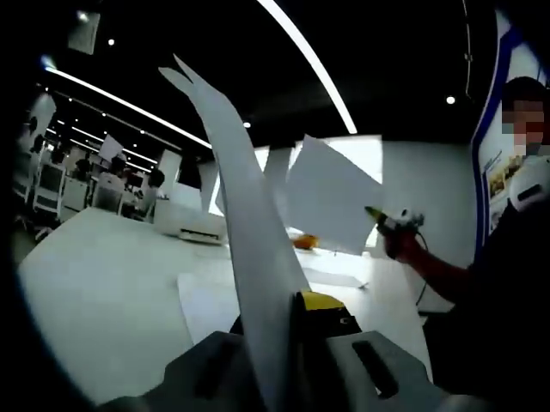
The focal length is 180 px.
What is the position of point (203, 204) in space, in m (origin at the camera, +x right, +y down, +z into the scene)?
(-2.487, -0.033, 4.824)

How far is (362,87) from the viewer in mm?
2007

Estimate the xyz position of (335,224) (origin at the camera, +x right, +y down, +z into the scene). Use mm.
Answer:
(111, 45, 425)

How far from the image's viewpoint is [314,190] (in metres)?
0.41

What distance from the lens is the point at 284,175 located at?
347.0cm

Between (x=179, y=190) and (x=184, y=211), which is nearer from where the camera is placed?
(x=184, y=211)

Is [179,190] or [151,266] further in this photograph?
[179,190]

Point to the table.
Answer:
(103, 292)

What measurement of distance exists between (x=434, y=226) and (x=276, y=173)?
2957 millimetres

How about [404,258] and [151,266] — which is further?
[404,258]

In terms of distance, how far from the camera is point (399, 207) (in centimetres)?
222.7

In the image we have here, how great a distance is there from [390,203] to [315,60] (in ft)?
6.83

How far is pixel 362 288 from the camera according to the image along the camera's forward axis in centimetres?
46.9

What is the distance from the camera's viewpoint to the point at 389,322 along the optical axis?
231 millimetres

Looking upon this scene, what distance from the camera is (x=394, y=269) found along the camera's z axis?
3.159ft

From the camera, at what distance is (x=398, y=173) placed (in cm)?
233.9

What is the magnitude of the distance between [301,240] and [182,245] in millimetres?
1429

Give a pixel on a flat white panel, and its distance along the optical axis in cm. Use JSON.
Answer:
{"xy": [331, 206], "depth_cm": 41.7}

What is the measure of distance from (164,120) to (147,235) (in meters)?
3.63

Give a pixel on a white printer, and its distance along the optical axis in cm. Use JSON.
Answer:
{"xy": [202, 230], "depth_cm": 81.6}
